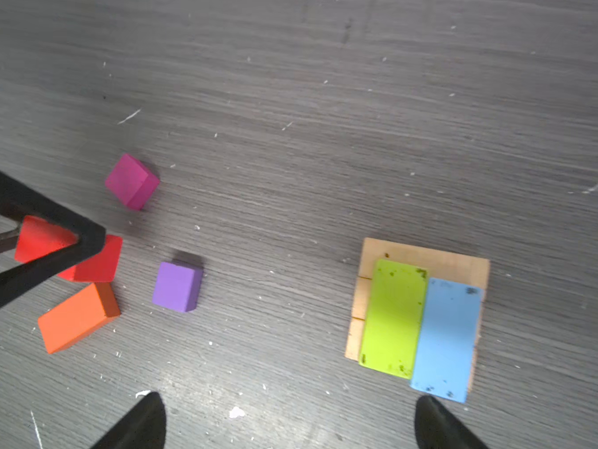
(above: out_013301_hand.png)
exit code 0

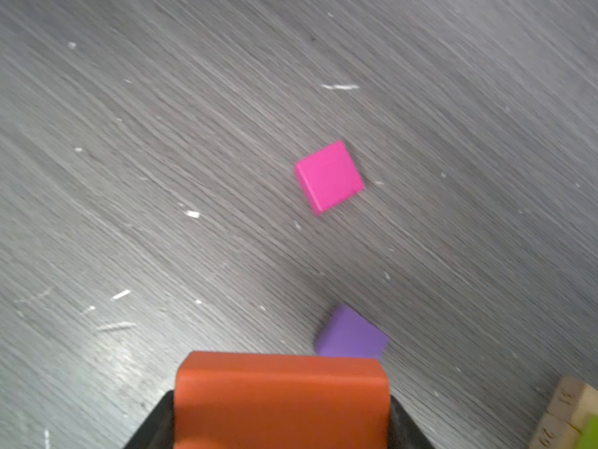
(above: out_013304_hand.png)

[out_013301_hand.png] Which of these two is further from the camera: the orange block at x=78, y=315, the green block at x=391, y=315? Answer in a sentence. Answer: Measured from the camera, the farther of the orange block at x=78, y=315 and the green block at x=391, y=315 is the orange block.
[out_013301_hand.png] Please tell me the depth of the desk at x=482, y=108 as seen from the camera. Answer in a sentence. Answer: Along the camera's viewing axis, the desk at x=482, y=108 is 19.9 cm out.
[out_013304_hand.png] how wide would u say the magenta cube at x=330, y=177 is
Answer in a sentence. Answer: The span of the magenta cube at x=330, y=177 from edge to edge is 3.2 cm.
